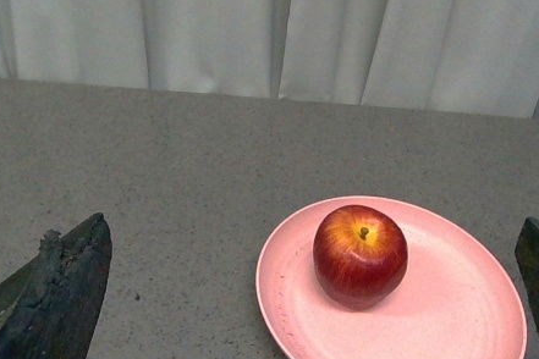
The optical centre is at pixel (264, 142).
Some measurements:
xyz of the apple relative to the camera, in mm, axes x right, y down, z forward. (77, 88, 388)
